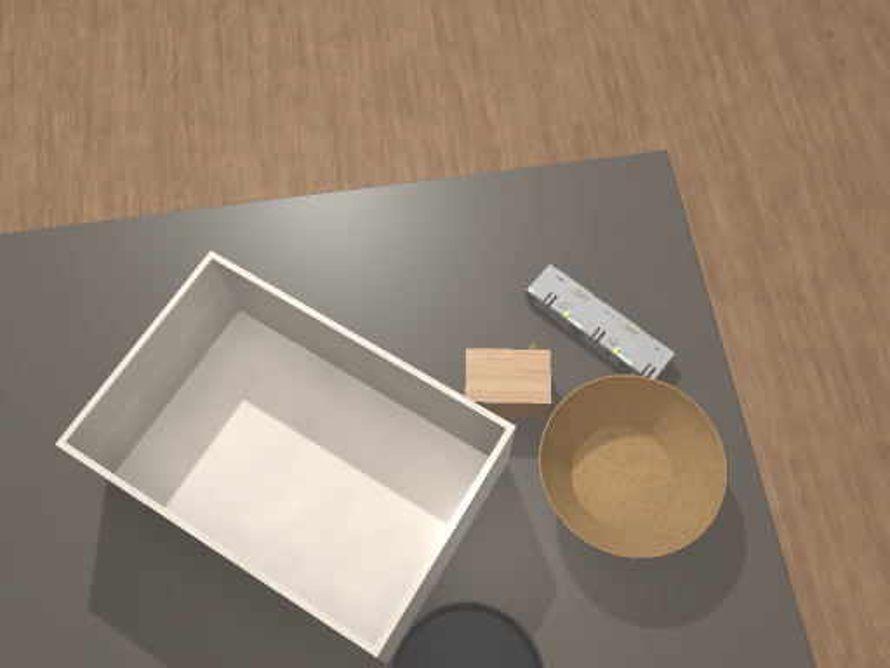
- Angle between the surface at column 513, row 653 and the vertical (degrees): 90 degrees
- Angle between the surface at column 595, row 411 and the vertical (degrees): 37 degrees
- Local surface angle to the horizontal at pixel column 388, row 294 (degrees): 0 degrees
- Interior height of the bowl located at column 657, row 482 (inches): 1.9 inches
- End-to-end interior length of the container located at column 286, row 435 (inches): 11.6 inches
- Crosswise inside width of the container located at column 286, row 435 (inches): 7.6 inches
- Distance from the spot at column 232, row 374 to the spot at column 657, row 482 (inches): 16.1 inches
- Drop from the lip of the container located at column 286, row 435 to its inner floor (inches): 4.3 inches
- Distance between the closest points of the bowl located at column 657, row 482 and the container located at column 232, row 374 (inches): 1.0 inches
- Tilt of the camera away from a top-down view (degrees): 23 degrees
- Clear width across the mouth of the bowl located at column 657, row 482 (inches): 6.2 inches
